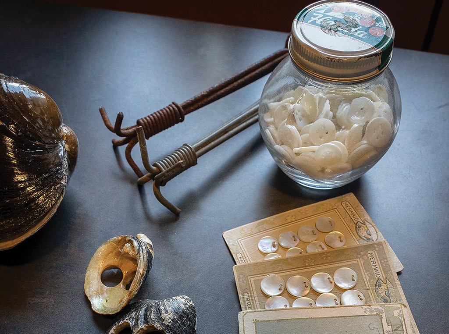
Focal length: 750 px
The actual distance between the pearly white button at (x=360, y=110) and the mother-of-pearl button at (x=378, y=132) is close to 0.02 metres.
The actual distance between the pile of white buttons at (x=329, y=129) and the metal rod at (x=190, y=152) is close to 0.10 metres.
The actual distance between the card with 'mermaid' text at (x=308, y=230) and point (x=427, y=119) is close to 0.14 metres.
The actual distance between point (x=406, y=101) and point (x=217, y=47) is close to 0.15 metres.
